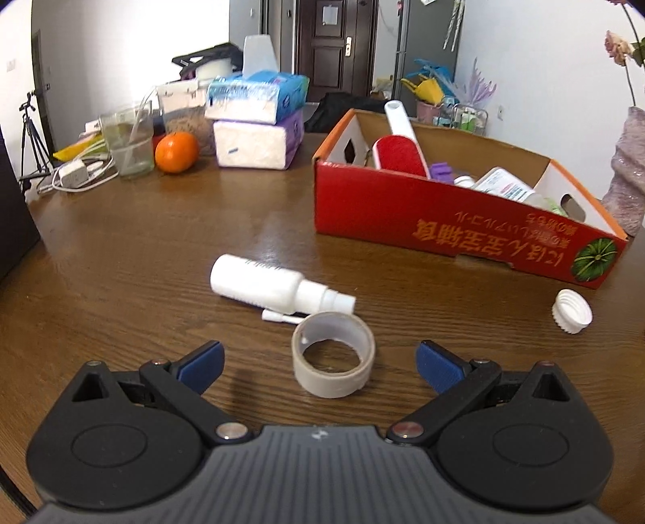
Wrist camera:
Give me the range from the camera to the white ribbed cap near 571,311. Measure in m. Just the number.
0.185
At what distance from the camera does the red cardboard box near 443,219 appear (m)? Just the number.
0.228
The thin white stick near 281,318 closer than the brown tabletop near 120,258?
Yep.
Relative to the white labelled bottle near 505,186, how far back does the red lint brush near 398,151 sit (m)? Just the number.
0.049
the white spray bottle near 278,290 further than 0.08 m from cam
Yep.
